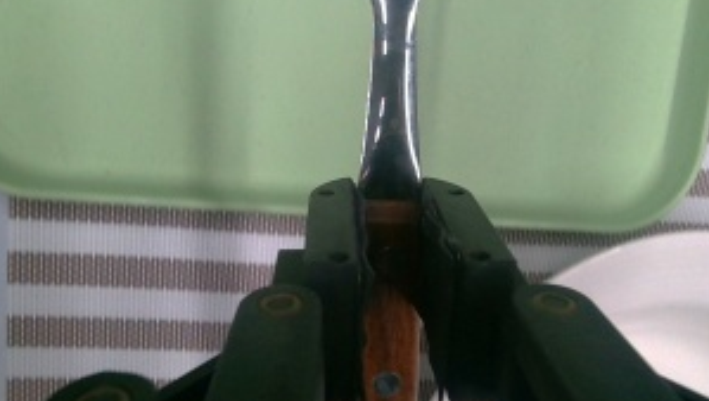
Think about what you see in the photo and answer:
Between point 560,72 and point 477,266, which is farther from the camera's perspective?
point 560,72

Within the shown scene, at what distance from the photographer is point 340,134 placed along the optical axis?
18.4 centimetres

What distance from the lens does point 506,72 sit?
19.2cm

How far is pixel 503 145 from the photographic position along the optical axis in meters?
0.196

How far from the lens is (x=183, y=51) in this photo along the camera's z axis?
0.170 m

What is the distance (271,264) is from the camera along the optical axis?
18.7 centimetres

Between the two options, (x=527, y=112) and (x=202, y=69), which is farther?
(x=527, y=112)

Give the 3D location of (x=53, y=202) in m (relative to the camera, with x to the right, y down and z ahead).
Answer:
(-0.101, 0.001, 0.170)

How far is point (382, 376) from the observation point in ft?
0.301

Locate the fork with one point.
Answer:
(392, 107)

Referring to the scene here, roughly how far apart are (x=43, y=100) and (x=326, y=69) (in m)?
0.094

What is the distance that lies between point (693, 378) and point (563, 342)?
209 millimetres

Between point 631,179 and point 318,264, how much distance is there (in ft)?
0.578

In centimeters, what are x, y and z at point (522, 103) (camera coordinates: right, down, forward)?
(6.3, -3.7, 19.5)

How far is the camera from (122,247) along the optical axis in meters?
0.177

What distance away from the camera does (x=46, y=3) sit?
0.160 m

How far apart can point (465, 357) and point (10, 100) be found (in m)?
0.164

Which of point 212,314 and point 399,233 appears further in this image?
point 212,314

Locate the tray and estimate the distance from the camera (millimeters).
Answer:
[136, 84], 169 millimeters
